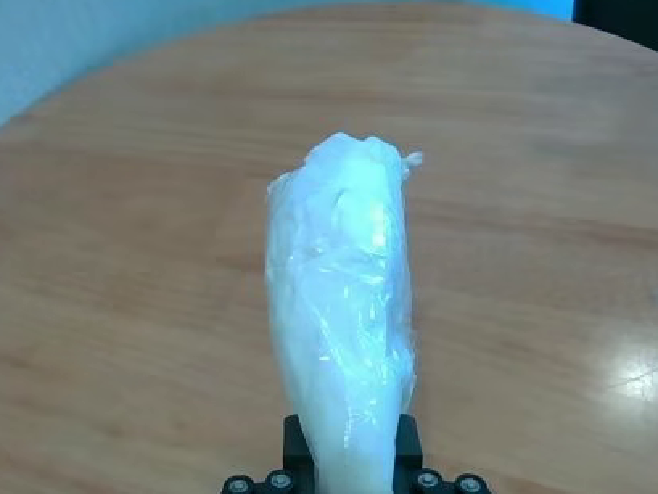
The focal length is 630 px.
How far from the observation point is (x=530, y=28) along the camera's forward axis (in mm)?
481

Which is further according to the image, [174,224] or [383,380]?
[174,224]

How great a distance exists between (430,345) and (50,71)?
405 millimetres

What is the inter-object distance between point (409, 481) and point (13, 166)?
1.367ft

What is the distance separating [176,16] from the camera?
61.1 centimetres

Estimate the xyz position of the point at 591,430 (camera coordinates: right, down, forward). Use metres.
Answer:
(0.109, 0.076, 0.264)

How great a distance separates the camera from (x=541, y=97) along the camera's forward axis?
1.378ft

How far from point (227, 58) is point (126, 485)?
0.36m

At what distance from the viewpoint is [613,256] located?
0.32 meters

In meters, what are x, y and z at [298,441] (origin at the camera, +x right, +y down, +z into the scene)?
(-0.008, 0.050, 0.161)

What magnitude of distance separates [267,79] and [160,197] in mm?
139

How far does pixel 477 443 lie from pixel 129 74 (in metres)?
0.41

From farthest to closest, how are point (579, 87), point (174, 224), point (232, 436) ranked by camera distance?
1. point (579, 87)
2. point (174, 224)
3. point (232, 436)

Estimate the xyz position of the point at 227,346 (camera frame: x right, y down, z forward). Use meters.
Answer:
(-0.052, 0.051, 0.321)

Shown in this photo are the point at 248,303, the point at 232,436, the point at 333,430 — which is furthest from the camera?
the point at 248,303

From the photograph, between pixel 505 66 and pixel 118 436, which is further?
pixel 505 66

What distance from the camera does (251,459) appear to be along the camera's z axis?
0.28m

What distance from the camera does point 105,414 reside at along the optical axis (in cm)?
30.3

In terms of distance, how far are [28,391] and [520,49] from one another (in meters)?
0.39

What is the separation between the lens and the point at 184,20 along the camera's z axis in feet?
2.04

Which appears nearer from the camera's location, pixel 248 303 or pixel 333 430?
pixel 333 430

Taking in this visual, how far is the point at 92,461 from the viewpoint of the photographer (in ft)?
0.94

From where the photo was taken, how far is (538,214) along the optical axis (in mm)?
351
